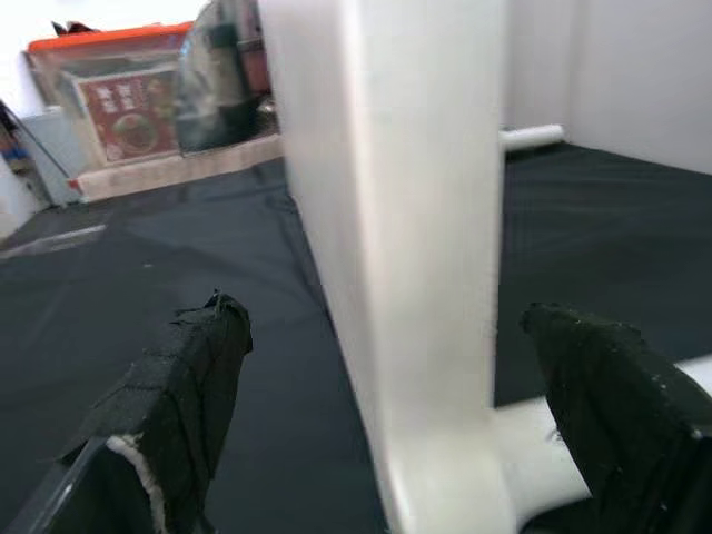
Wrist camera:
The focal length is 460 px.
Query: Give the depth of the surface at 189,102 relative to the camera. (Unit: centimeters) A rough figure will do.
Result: 102 cm
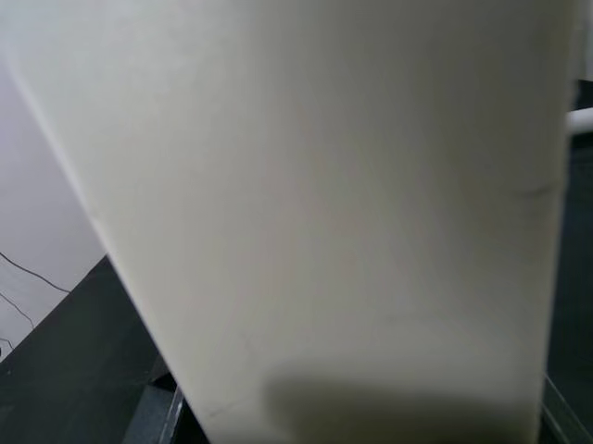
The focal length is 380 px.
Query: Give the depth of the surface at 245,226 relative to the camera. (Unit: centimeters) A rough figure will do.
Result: 5 cm
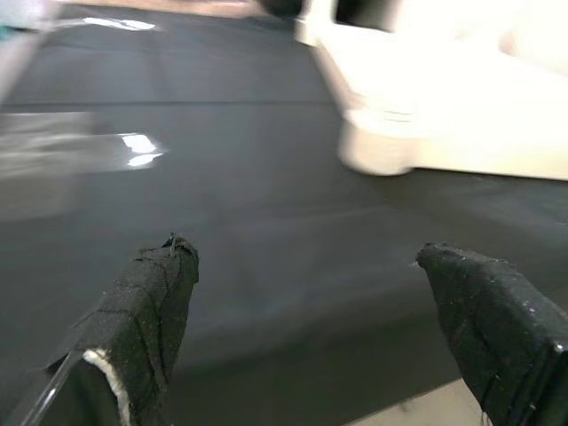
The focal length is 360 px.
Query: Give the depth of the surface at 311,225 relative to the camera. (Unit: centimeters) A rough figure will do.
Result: 24 cm
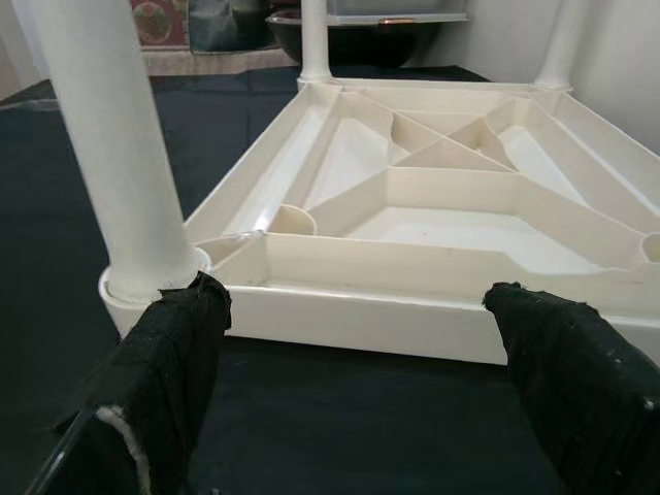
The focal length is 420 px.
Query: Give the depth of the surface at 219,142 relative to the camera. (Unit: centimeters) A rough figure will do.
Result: 44 cm
